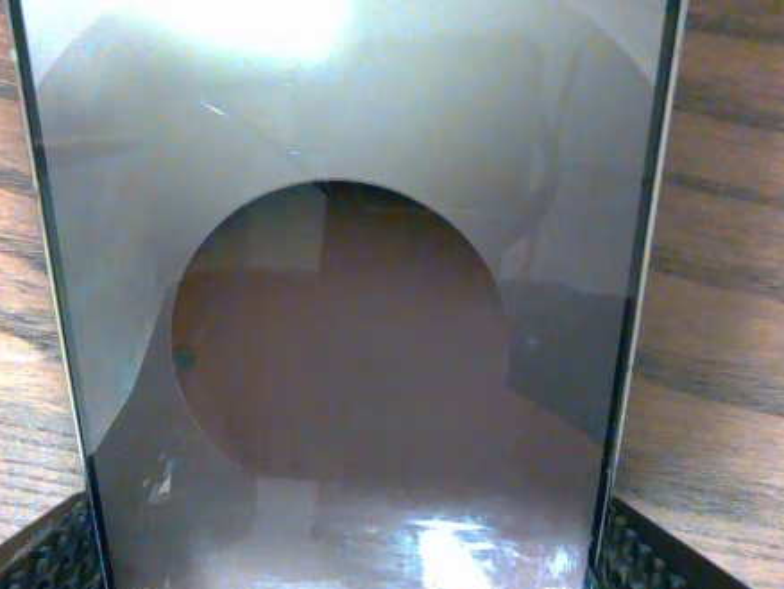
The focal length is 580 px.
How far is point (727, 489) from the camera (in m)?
0.093
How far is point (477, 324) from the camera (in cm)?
8.2
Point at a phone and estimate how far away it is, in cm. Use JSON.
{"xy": [348, 172], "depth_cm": 7.6}
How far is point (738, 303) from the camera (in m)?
0.084
